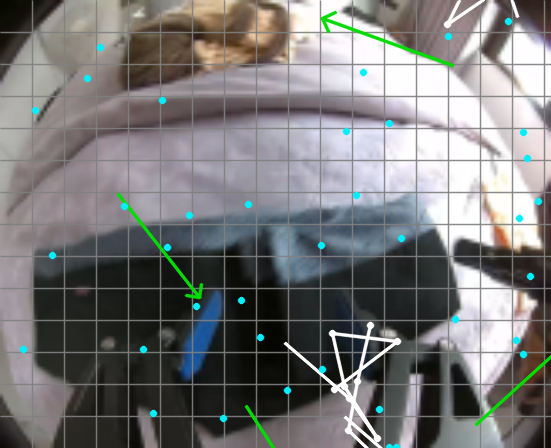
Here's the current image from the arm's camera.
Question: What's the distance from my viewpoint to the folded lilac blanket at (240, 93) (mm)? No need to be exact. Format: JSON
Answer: {"value_mm": 247}

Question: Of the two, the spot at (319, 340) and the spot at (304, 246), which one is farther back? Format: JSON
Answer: {"value": "spot at (304, 246)"}

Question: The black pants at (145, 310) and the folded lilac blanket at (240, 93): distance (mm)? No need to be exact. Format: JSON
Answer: {"value_mm": 291}

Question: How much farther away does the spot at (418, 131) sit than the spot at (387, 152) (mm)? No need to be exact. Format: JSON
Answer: {"value_mm": 43}

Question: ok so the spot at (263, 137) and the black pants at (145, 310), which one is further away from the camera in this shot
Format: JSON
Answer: {"value": "spot at (263, 137)"}

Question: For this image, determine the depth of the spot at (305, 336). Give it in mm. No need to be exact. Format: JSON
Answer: {"value_mm": 168}

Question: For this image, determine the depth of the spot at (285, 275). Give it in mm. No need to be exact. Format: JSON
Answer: {"value_mm": 186}

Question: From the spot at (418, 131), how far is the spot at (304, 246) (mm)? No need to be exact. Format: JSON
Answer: {"value_mm": 356}

